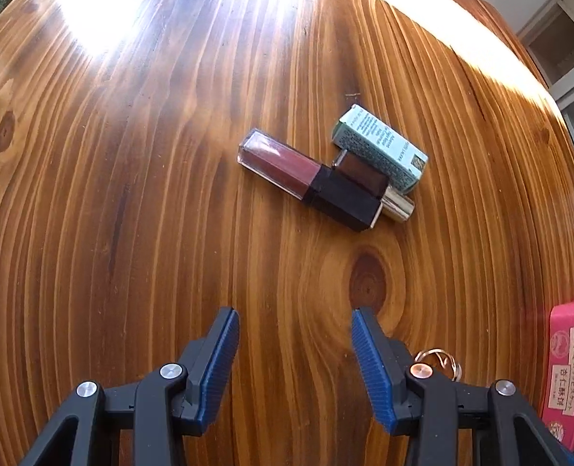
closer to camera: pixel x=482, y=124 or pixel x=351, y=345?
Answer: Pixel x=351, y=345.
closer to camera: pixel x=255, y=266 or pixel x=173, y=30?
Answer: Pixel x=255, y=266.
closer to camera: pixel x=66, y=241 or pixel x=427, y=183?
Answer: Pixel x=66, y=241.
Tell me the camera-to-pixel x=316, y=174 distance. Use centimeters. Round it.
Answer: Around 17 centimeters.
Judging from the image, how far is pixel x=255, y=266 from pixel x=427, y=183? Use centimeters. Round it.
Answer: Around 14 centimeters.
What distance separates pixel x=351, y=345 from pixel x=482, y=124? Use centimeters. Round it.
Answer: Around 26 centimeters.
